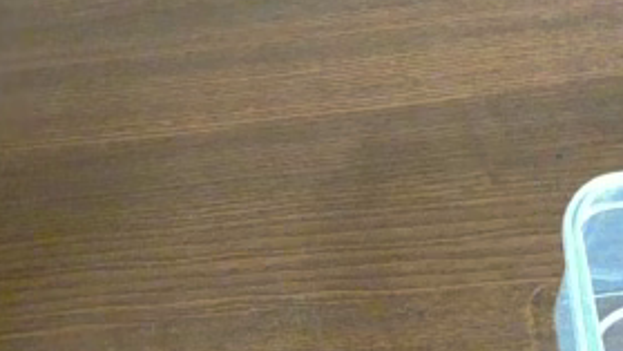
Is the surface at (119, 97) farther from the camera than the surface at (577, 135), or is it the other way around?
That would be the surface at (119, 97).
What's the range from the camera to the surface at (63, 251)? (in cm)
I'd estimate 38 cm.
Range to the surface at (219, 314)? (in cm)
Roughly 35 cm from the viewpoint.
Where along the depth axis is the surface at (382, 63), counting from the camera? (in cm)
Roughly 40 cm.
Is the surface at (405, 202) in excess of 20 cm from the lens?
Yes
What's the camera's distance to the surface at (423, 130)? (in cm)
The surface at (423, 130) sits about 38 cm away.
